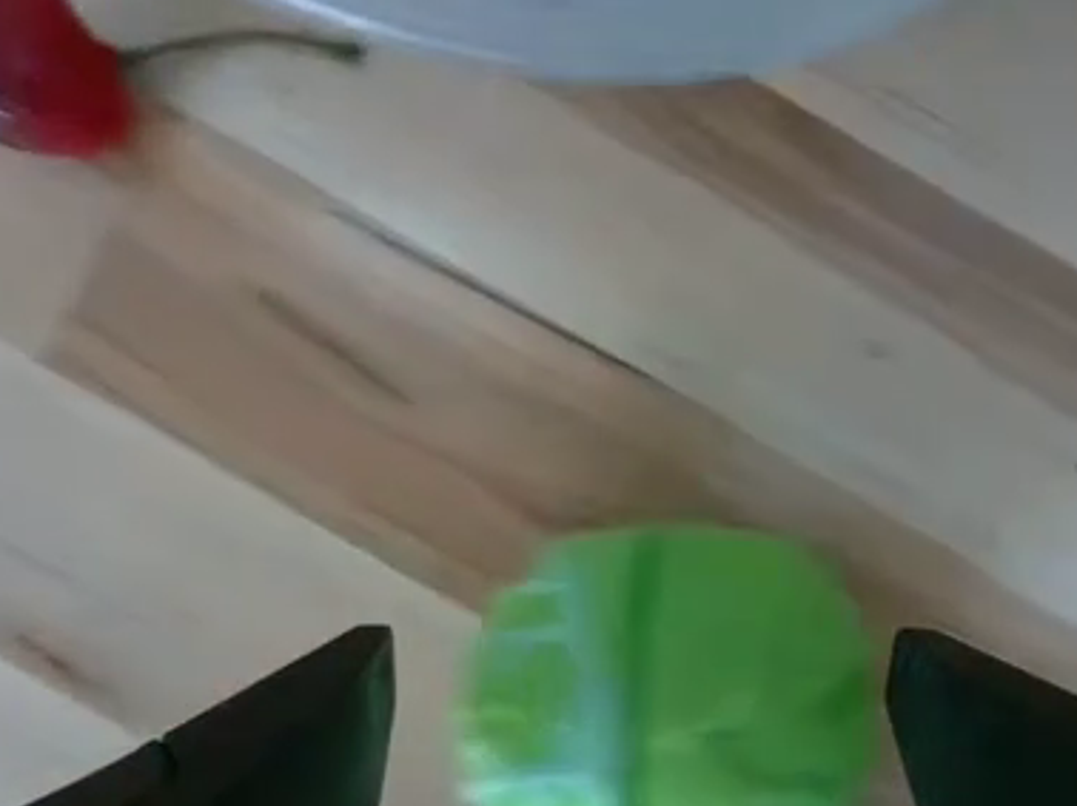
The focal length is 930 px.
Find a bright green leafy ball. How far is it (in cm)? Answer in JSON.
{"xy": [656, 704], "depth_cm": 9.9}
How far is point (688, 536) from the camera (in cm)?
11.0
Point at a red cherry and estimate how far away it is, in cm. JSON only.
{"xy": [35, 75], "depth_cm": 12.1}
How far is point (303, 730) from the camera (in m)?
0.077
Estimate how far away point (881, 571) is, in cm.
13.5
